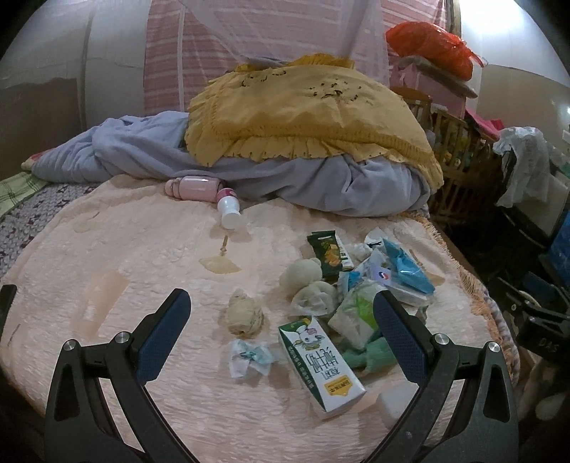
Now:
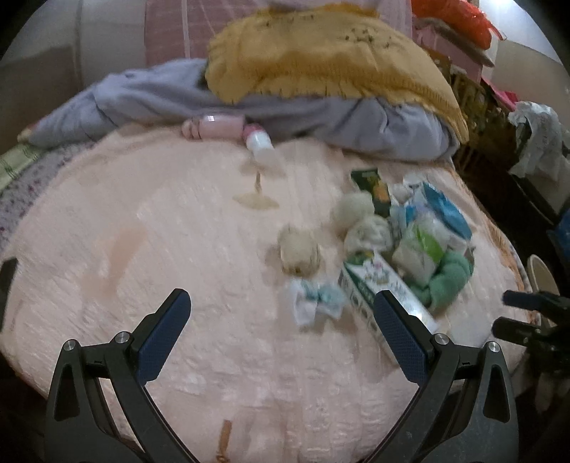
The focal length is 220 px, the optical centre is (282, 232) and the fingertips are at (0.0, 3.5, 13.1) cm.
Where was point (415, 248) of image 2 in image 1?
[351, 315]
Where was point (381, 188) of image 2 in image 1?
[331, 253]
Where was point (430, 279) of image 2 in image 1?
[366, 344]
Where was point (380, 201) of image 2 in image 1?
[330, 265]
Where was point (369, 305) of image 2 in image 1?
[296, 367]
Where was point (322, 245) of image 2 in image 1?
[269, 309]
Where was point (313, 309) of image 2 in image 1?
[246, 367]
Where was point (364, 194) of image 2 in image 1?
[312, 261]
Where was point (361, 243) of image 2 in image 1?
[303, 308]
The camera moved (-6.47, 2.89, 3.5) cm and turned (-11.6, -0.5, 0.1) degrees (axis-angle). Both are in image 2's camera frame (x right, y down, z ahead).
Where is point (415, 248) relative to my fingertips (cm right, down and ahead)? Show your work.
In image 1: (351, 315)
Lens distortion: too large to triangulate
Depth ≈ 20.8 cm
Right of the camera ≈ 14.6 cm
Down from the camera ≈ 1.7 cm
From the fingertips = (right, down, depth) − fingertips = (14.6, 1.7, 20.8) − (0.0, 3.5, 13.1) = (14.6, -1.8, 7.7) cm
Between the fingers? no
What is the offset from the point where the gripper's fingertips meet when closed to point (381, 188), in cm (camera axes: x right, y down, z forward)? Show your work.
In image 1: (331, 253)
Lens distortion: too large to triangulate
Depth ≈ 29.8 cm
Right of the camera ≈ 14.7 cm
Down from the camera ≈ -6.5 cm
From the fingertips = (right, down, depth) − fingertips = (14.7, -6.5, 29.8) − (0.0, 3.5, 13.1) = (14.7, -10.0, 16.7) cm
Between the fingers? no
